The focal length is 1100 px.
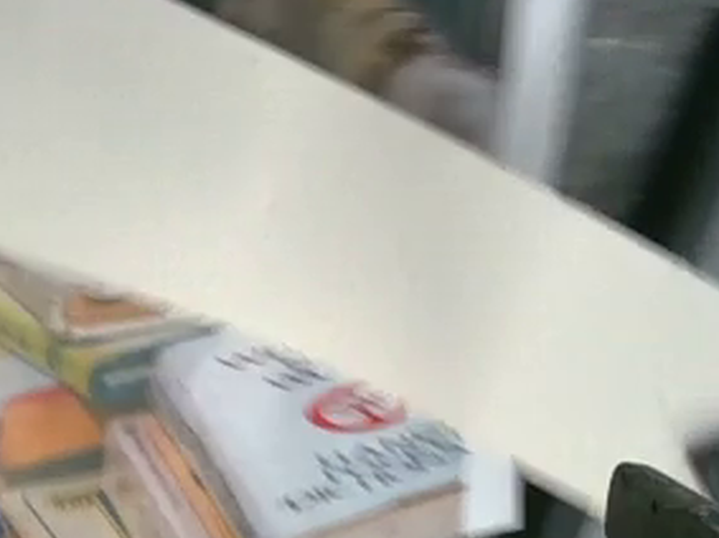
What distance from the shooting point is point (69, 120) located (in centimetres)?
18.8

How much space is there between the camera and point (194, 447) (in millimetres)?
232

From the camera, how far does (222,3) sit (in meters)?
0.200

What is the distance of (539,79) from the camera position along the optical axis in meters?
0.247

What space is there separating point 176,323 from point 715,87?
142 millimetres

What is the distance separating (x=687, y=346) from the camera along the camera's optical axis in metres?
0.205

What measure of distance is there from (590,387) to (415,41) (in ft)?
0.253

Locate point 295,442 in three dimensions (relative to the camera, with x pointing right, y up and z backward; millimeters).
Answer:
(-15, -40, -247)

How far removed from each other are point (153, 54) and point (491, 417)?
0.295 ft

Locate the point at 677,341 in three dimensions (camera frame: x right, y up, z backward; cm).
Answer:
(5.8, -1.4, -20.5)

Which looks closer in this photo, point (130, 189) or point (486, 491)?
point (130, 189)

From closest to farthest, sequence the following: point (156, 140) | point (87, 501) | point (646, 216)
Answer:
point (156, 140) → point (87, 501) → point (646, 216)

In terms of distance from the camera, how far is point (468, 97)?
9.38 inches

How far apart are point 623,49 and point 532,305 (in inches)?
3.40

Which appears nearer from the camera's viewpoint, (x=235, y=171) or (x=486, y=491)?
(x=235, y=171)

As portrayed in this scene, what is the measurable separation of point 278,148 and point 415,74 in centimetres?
4.6

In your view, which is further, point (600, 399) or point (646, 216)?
point (646, 216)

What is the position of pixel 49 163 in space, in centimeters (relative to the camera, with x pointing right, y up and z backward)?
(-5.4, 1.8, -18.8)

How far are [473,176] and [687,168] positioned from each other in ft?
0.327

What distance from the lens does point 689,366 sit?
206mm

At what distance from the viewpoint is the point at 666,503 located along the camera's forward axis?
0.126 m

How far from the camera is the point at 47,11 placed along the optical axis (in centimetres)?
18.1

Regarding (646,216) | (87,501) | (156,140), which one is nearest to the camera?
(156,140)
